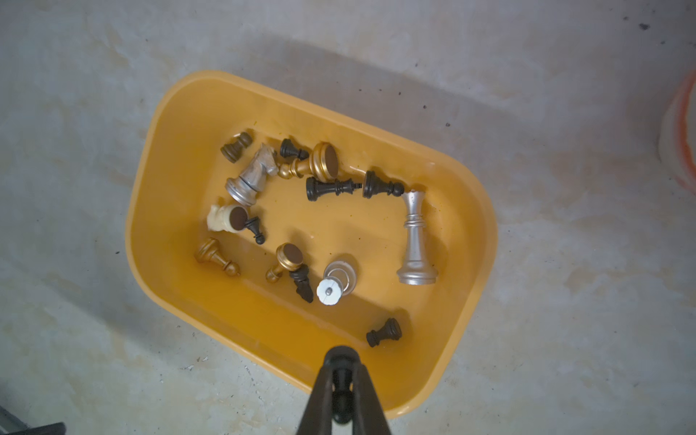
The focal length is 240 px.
Operator: how far is pixel (x=255, y=222) from pixel (x=374, y=289) in real life
Report lengths in meters. Format: JSON
Robot: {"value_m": 0.123}
Operator: How far does the camera sit from pixel (x=158, y=16) in meters? Format: JSON
Robot: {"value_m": 0.250}
Operator: Depth estimate for pixel (x=374, y=289), please. Report lengths in meters. Format: JSON
Robot: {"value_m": 0.216}
Operator: Estimate how far from the lens pixel (x=336, y=83) is. Report lengths in meters. Format: JSON
Robot: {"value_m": 0.217}
Operator: Give me the range from the camera to pixel (x=493, y=310). Report lengths in meters. Format: JSON
Robot: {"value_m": 0.201}
Operator: So how far away from us is pixel (x=255, y=222) in this picture in meters? Format: JSON
Robot: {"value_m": 0.226}
Operator: please estimate depth for pixel (x=156, y=228)
Report lengths in meters. Format: JSON
Robot: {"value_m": 0.198}
Operator: Pixel (x=158, y=16) is how far from pixel (x=329, y=76) in meters? Format: JSON
Robot: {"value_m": 0.195}
